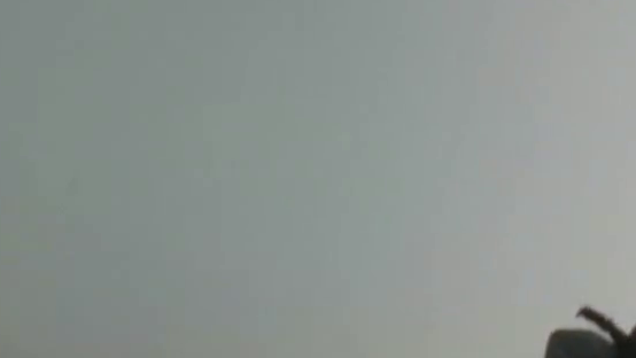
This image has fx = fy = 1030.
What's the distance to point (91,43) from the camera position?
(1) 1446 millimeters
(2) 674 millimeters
2
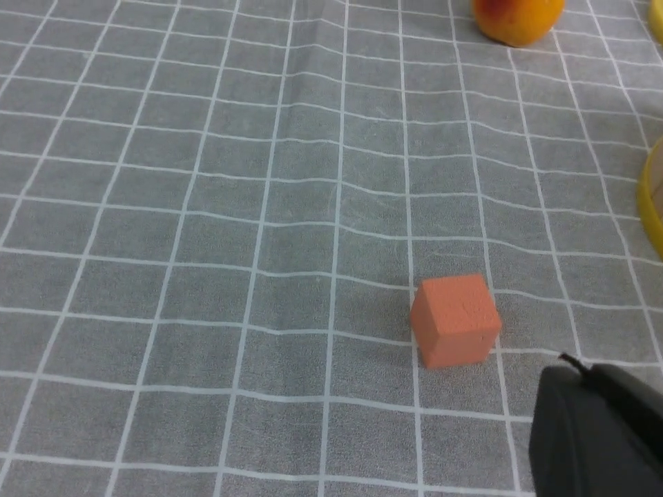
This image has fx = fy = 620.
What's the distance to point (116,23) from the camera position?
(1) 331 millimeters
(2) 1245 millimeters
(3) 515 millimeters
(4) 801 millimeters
3
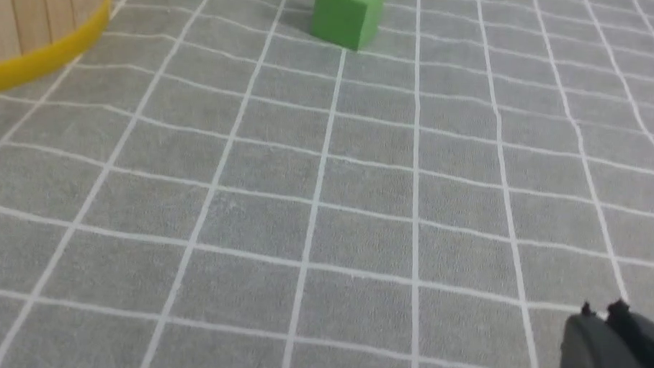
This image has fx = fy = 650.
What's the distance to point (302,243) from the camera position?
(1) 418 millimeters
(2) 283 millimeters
2
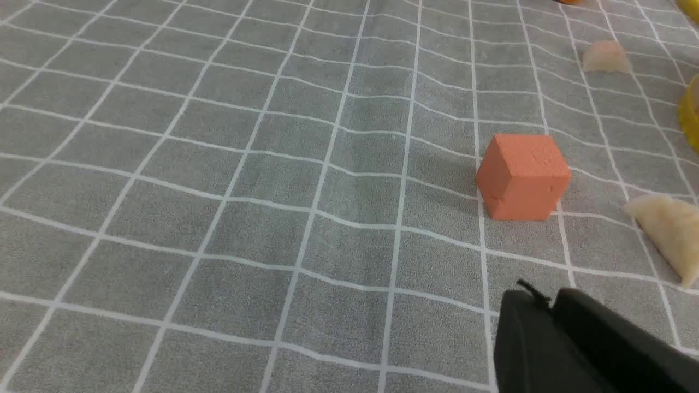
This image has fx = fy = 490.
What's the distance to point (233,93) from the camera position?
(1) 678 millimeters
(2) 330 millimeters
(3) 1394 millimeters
2
